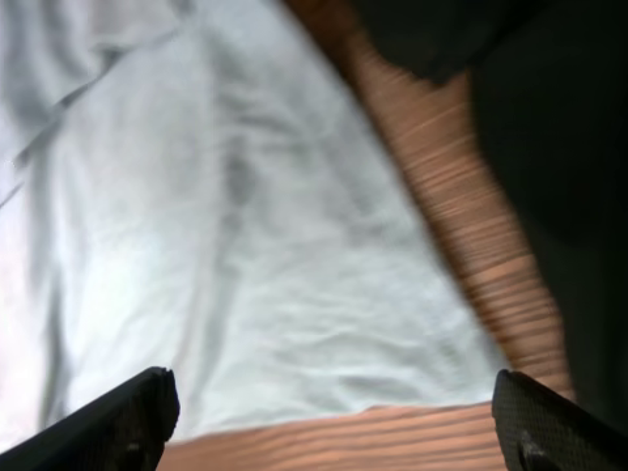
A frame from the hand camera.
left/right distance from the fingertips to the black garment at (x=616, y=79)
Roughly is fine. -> Right by 65 millimetres.
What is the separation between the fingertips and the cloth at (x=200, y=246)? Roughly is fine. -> 124 millimetres.
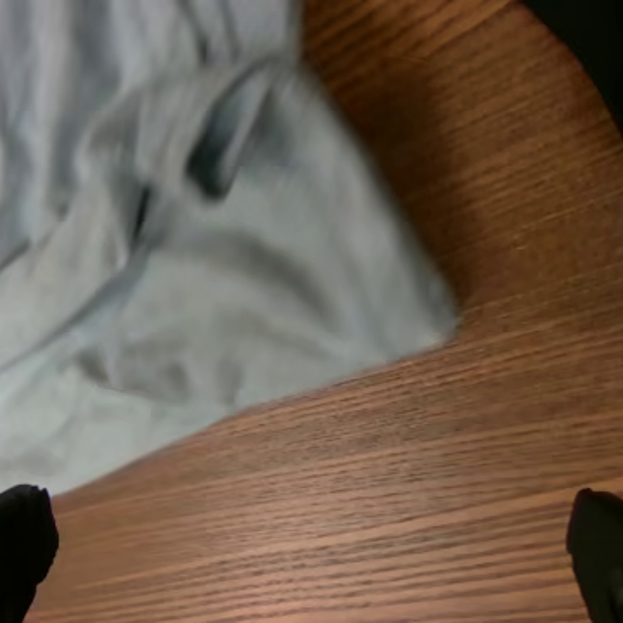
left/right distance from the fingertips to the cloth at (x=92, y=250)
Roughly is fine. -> Left by 74 millimetres.
